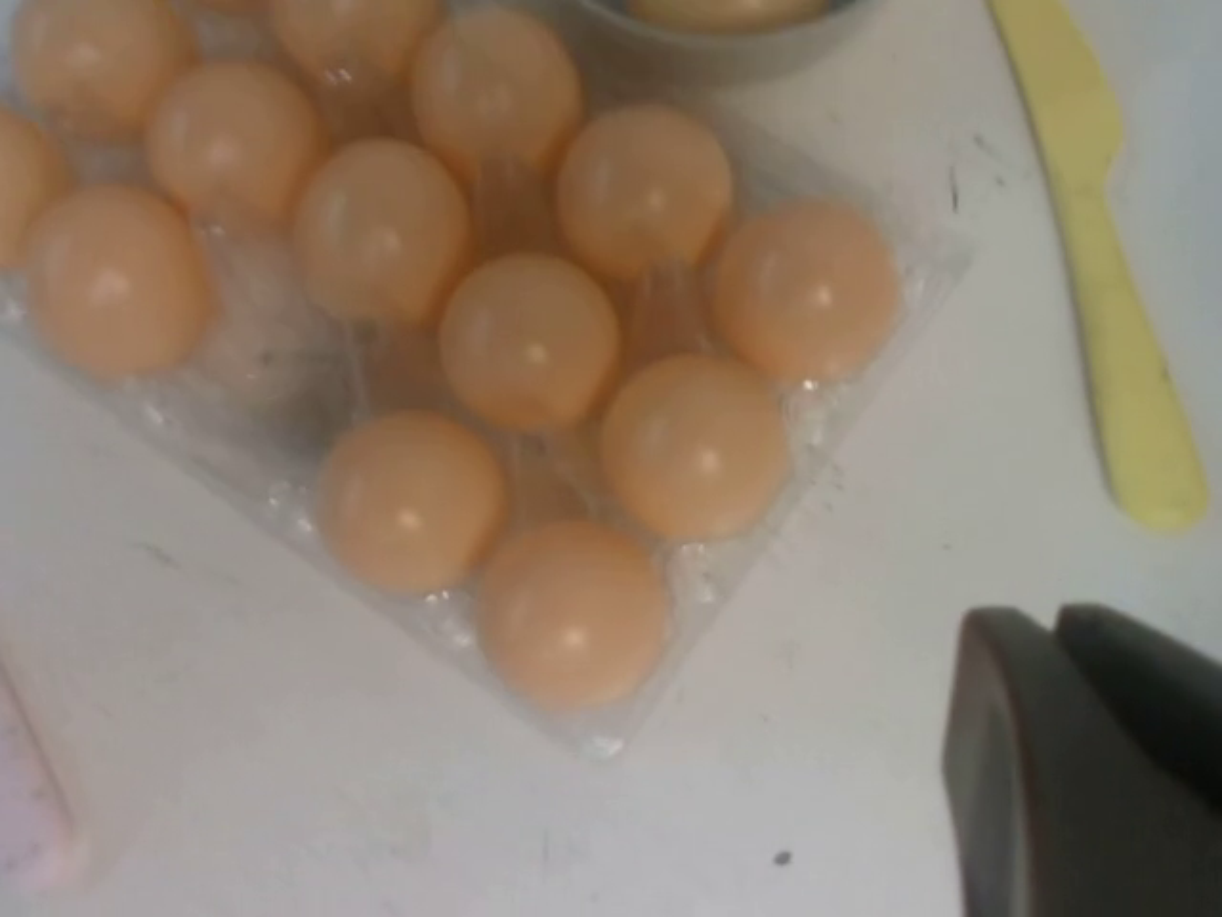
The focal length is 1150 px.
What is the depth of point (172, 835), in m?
0.307
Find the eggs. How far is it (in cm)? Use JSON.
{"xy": [526, 341], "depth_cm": 26.6}
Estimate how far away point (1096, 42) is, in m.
0.338
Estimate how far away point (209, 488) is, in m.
0.324
